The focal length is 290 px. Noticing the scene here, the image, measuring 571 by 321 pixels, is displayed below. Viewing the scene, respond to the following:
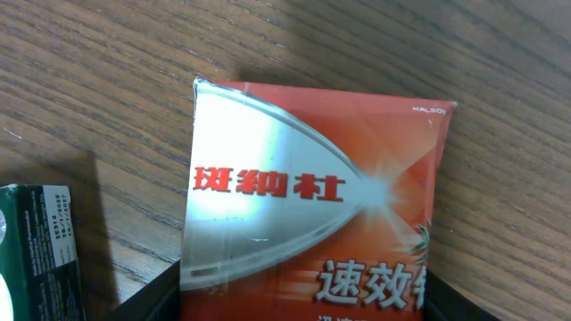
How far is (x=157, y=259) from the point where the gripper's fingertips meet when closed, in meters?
0.045

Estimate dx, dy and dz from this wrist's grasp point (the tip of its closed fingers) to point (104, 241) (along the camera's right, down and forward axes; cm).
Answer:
(-6.3, -0.6, 0.5)

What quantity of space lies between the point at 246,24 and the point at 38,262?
103 mm

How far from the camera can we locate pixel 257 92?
0.246ft

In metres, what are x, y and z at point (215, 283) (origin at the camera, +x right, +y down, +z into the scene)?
(-0.017, 0.029, 0.069)

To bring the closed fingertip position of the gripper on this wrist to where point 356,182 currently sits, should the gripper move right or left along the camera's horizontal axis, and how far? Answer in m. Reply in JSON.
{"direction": "right", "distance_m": 0.018}

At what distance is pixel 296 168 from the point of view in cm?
7.3

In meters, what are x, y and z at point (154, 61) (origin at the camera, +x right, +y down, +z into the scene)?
(-0.050, -0.038, 0.109)

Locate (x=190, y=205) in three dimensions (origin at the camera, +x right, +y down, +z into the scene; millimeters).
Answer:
(-24, 11, 72)

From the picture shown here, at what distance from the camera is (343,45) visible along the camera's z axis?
0.116 meters

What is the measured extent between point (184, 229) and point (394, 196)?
0.174ft

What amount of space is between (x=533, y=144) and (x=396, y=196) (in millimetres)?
91

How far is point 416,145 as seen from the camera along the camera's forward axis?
0.076m

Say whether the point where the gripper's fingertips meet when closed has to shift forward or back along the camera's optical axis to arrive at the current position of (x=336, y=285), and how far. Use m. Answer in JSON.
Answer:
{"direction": "back", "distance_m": 0.026}

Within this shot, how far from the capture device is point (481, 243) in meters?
0.114

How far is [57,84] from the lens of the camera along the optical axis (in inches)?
4.10

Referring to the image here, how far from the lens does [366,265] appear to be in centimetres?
7.0

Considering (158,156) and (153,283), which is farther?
(158,156)

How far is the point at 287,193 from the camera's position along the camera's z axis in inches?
2.84

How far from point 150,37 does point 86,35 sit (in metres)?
0.023

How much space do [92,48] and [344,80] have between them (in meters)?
0.096

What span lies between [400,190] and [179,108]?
0.081 metres

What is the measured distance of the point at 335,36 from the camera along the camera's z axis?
11.6 centimetres

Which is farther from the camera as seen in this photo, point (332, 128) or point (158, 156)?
point (158, 156)

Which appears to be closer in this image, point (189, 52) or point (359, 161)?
point (359, 161)
